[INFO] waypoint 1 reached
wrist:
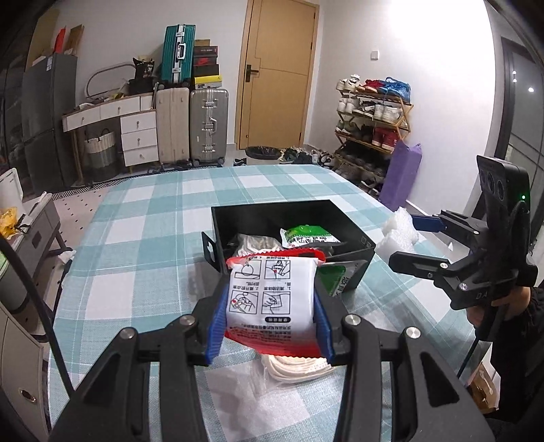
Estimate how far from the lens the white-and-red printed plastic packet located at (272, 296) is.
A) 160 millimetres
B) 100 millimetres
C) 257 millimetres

B

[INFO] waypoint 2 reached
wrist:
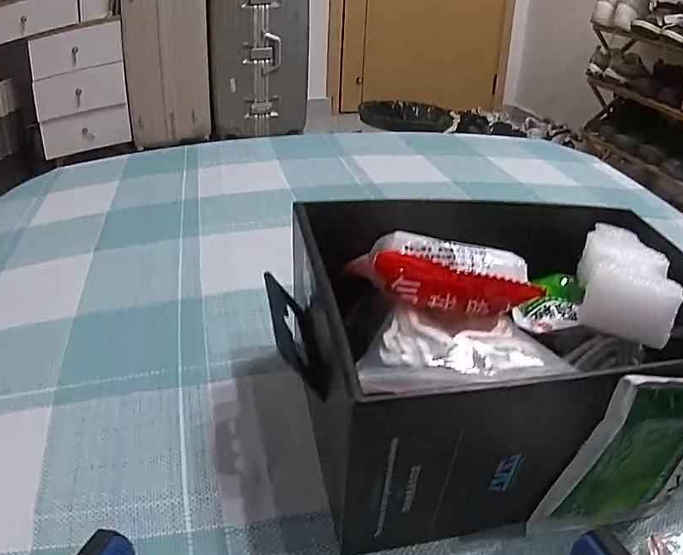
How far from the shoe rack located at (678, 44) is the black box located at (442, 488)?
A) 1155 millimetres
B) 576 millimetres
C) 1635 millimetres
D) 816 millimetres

C

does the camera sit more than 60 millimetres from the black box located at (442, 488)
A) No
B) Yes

B

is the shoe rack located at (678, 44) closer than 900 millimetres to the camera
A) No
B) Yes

A

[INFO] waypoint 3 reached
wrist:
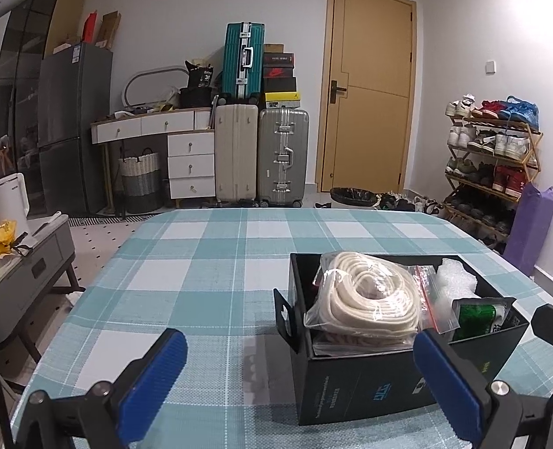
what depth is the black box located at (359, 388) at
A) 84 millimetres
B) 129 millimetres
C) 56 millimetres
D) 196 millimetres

B

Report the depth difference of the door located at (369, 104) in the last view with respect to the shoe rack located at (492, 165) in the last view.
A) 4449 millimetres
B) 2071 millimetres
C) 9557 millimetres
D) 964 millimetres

D

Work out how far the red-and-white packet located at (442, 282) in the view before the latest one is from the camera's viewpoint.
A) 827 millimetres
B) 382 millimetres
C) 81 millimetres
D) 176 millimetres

D

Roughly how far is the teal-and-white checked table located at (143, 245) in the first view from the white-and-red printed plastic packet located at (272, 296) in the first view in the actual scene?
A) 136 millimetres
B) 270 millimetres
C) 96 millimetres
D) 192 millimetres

B

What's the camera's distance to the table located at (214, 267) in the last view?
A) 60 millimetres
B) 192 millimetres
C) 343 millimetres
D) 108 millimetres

C

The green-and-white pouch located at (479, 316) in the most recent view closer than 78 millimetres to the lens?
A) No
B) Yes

A

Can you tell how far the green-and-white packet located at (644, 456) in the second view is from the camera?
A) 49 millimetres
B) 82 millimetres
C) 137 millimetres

C

